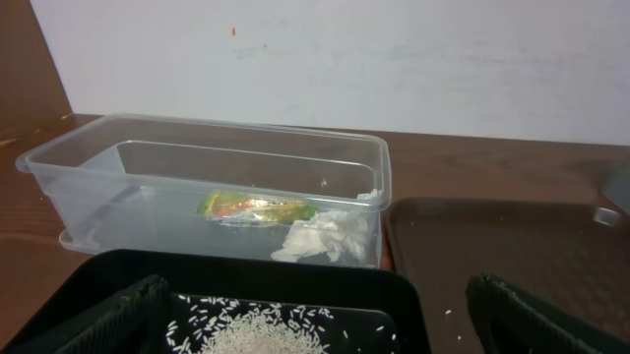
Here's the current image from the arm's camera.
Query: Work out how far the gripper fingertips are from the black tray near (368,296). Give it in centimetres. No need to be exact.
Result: 19 centimetres.
